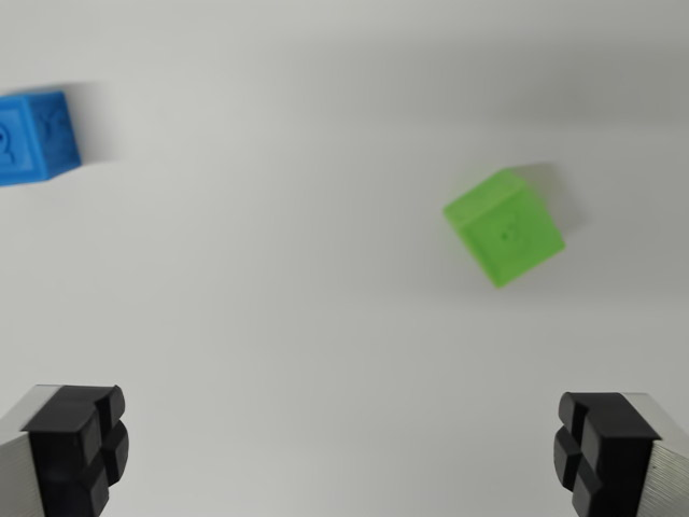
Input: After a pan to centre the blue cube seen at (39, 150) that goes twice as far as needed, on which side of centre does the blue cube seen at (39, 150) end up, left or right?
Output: Right.
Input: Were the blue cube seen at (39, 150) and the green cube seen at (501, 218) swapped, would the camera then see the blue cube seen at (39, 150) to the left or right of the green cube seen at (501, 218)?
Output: Right.
